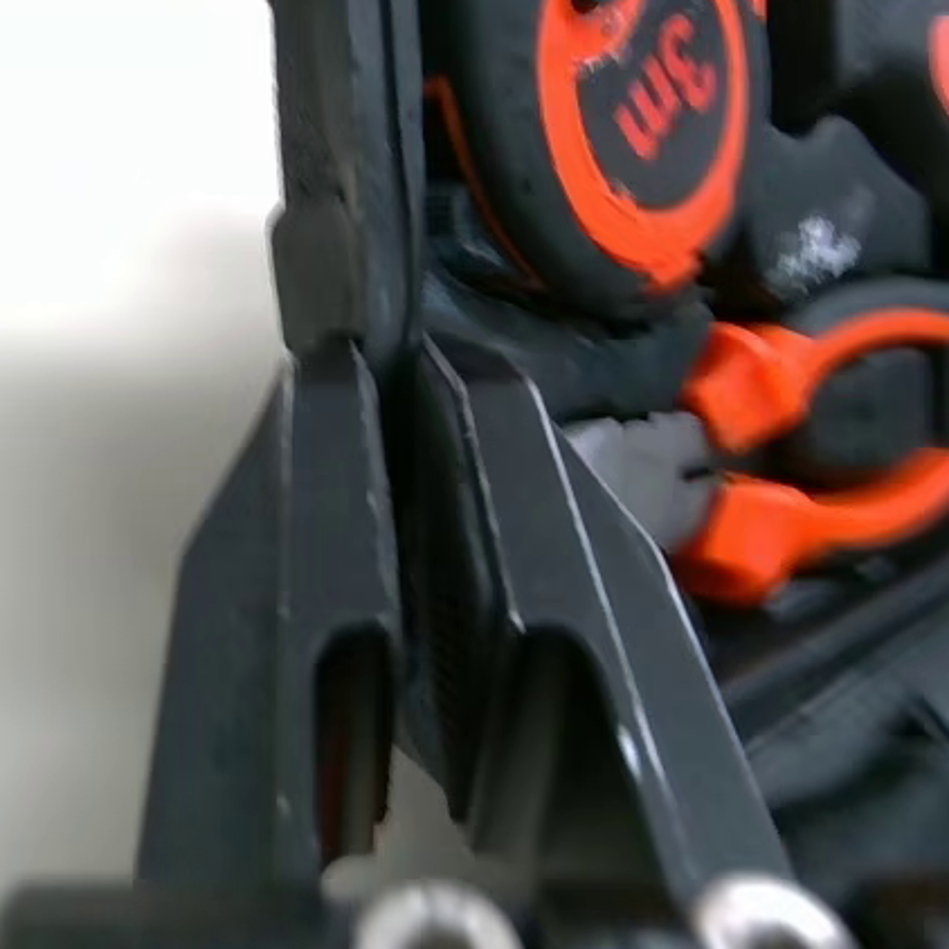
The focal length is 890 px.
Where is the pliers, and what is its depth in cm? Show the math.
Position in the image: (736, 529)
Edge pixels: (757, 324), (859, 550)
Size in the image = √((859 - 757)² + (550 - 324)²) = 248 px
True size ≈ 3.8 cm
Distance = focal length · true size / size in the image = 890 · 3.8 / 248 = 13.6 cm
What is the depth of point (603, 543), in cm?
6.4
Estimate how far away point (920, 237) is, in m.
0.145
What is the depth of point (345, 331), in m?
0.085
